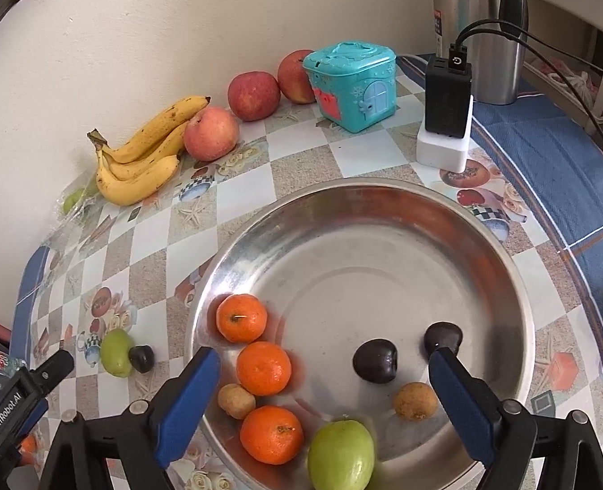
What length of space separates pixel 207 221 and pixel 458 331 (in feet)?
0.83

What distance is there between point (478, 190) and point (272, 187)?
0.20m

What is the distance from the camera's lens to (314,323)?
195 millimetres

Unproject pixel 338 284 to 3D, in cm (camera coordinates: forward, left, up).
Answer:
(20.5, -2.8, -3.0)

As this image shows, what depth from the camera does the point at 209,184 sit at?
1.029ft

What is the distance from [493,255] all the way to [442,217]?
0.154 ft

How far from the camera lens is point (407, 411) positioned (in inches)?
5.05

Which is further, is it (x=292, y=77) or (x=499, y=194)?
(x=292, y=77)

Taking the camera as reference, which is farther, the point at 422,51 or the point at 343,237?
the point at 422,51

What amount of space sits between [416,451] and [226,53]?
1.705 ft

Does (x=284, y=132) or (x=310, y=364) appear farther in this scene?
(x=284, y=132)

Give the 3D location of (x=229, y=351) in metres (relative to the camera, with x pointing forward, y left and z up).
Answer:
(0.196, 0.057, -0.081)

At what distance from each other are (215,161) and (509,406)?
369 millimetres

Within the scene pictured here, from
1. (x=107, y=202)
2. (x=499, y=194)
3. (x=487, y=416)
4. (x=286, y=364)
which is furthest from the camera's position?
(x=107, y=202)

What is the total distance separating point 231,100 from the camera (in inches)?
13.21

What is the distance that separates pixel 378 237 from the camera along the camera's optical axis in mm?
212

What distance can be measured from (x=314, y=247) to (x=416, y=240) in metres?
0.08

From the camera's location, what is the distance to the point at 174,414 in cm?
6.5

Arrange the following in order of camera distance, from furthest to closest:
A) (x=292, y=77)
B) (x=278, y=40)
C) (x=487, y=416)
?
(x=278, y=40) → (x=292, y=77) → (x=487, y=416)

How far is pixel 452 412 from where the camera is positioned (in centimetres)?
7.2

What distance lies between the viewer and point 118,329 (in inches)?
9.06

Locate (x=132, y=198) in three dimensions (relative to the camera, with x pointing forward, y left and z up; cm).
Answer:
(34.4, 24.7, 7.4)

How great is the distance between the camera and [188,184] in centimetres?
33.1
